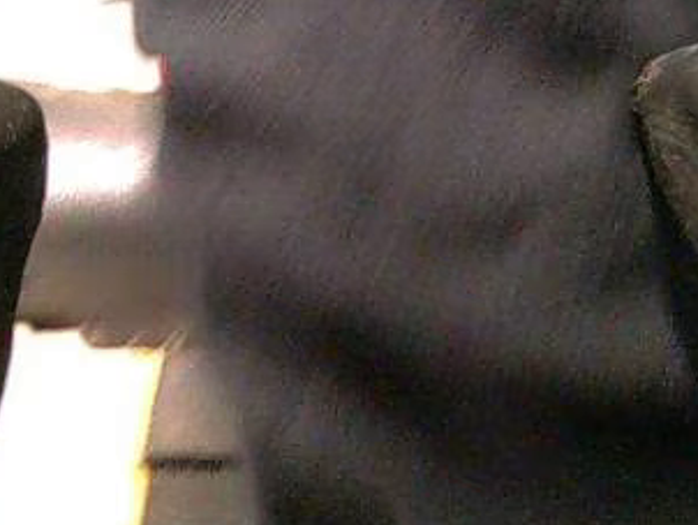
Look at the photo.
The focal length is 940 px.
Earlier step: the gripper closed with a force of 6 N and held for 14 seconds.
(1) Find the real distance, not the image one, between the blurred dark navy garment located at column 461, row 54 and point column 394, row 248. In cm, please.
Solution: Around 2.2 centimeters.
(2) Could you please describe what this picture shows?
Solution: A blurry close-up of dark fabric fills most of the view, with very bright patches and a greyish surface on the left and dark gripper fingers at the edges.
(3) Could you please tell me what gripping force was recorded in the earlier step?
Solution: 6 N
